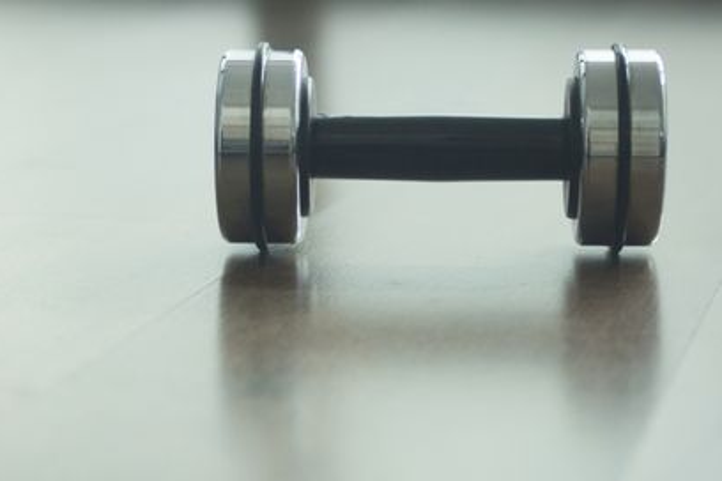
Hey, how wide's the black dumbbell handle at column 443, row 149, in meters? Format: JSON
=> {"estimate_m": 0.028}
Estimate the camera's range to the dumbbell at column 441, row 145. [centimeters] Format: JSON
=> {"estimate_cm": 137.1}
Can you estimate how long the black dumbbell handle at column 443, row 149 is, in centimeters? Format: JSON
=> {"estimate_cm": 13.0}
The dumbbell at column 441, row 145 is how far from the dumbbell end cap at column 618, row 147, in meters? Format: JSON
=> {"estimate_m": 0.083}
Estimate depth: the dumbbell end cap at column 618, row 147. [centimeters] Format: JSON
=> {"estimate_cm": 134.6}
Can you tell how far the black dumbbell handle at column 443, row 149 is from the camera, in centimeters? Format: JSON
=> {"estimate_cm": 137.1}
